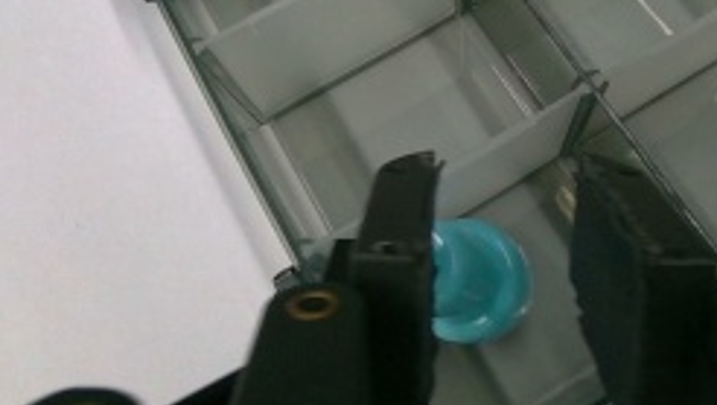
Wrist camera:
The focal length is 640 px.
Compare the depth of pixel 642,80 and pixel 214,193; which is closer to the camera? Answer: Pixel 642,80.
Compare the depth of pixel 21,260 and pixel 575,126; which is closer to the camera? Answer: Pixel 575,126.
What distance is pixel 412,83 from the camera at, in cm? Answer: About 16.6 cm.
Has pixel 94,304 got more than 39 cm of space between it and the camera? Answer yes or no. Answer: No.
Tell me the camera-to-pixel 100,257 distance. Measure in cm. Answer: About 17.1 cm.
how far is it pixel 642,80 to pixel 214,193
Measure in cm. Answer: About 10.8 cm.
